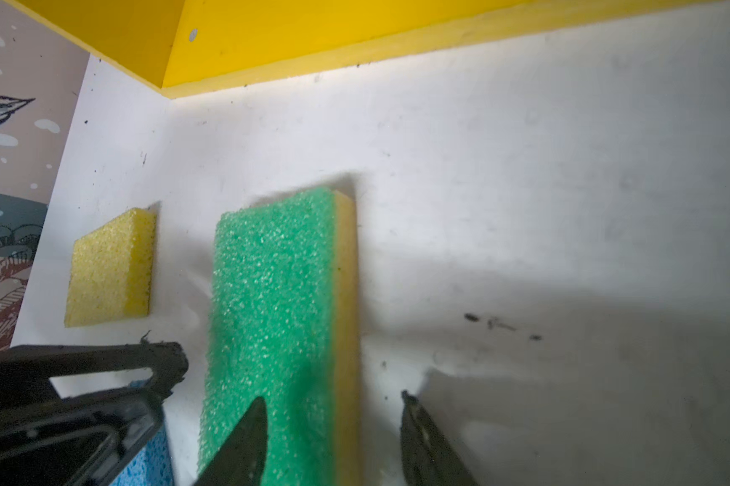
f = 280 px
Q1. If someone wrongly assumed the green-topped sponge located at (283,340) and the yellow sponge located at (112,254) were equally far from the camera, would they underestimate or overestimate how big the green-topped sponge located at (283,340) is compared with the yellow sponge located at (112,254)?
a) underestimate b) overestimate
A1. b

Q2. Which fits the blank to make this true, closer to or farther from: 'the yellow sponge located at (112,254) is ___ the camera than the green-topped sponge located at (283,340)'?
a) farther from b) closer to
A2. a

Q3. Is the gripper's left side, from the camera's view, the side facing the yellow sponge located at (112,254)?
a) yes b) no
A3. a

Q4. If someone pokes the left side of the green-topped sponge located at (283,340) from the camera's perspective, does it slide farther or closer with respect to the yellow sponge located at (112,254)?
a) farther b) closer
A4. a

